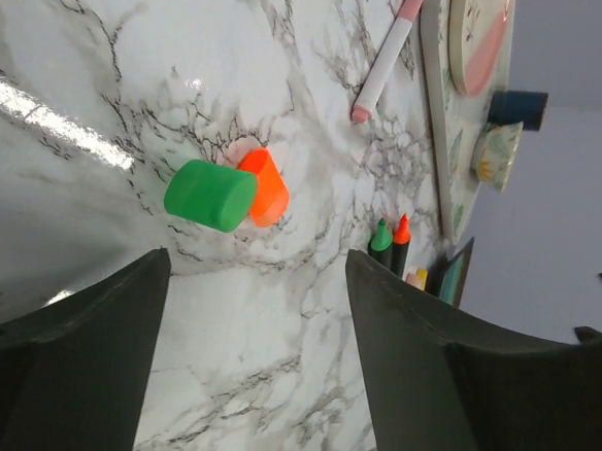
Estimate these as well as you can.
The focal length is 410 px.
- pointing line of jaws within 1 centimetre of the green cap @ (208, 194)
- No.
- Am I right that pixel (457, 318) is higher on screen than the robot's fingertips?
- No.
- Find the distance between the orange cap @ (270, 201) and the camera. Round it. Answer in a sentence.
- The distance between the lens and the orange cap @ (270, 201) is 20 centimetres.
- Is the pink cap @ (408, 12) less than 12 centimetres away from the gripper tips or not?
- No.
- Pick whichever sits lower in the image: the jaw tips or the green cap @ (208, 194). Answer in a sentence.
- In the image, the jaw tips appear lower than the green cap @ (208, 194).
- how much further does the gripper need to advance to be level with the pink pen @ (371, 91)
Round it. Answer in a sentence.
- In the gripper's forward direction, the gap from the tips to the pink pen measures 16 centimetres.
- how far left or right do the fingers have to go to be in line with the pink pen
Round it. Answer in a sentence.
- The lateral offset of the pink pen from the gripper fingertips is 7 centimetres to the right.
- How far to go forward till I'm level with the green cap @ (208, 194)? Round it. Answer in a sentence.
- The green cap @ (208, 194) lies ahead of the gripper tips, along the gripper axis, by 2 centimetres.
